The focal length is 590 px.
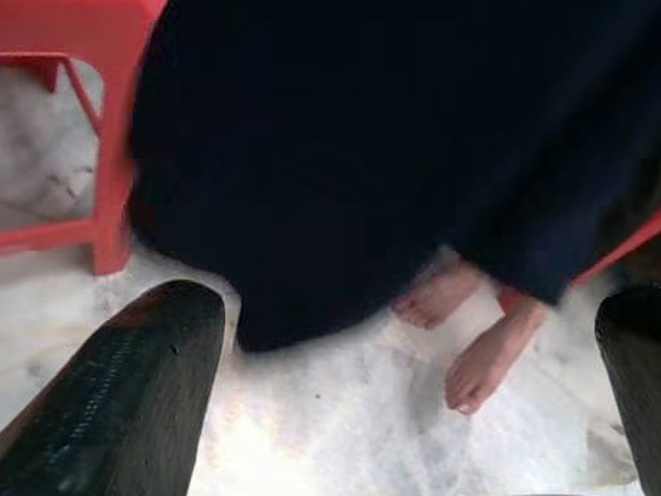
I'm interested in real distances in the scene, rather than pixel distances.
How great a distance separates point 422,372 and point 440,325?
0.10 meters

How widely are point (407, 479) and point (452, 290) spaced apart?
0.30m

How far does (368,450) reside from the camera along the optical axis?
838 mm

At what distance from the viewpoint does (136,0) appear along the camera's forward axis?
447 millimetres

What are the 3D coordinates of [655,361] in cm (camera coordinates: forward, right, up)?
(7.8, 4.6, -1.6)

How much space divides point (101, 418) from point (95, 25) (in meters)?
0.45

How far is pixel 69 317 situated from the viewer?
0.75 metres

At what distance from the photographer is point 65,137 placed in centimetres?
86.7

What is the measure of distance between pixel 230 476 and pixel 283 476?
72 mm

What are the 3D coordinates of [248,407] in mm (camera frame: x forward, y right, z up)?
(789, -107, -216)

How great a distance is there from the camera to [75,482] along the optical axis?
56 millimetres

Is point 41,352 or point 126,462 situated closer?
point 126,462

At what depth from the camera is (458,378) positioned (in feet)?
2.66

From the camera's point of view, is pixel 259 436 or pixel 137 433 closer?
pixel 137 433

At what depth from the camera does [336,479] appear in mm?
796

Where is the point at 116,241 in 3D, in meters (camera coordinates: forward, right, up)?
(0.739, -0.261, 0.007)

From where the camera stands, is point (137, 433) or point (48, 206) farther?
point (48, 206)

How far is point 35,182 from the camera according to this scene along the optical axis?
81.8 centimetres

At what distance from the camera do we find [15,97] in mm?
869

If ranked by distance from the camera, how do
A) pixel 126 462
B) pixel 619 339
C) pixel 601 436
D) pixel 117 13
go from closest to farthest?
1. pixel 126 462
2. pixel 619 339
3. pixel 117 13
4. pixel 601 436

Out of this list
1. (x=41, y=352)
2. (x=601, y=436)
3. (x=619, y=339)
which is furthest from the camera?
(x=601, y=436)

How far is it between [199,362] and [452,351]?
965mm
